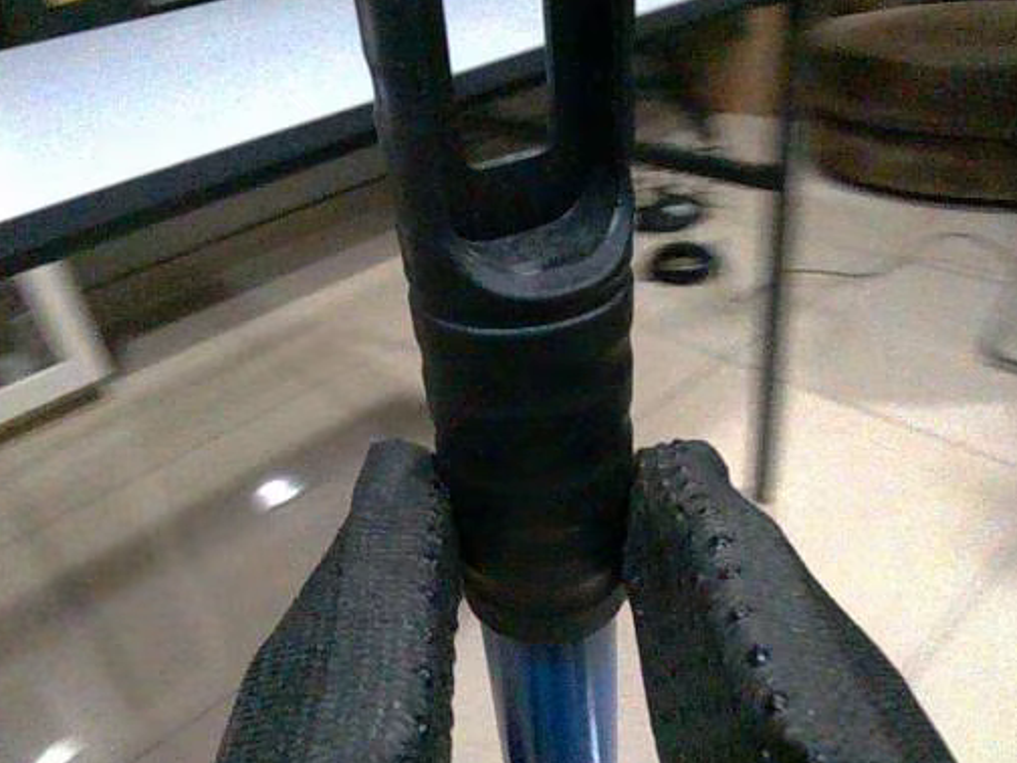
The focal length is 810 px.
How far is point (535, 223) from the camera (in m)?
0.079
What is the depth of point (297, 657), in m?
0.063
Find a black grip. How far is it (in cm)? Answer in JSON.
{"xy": [513, 319], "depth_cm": 7.7}
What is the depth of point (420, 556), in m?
0.076
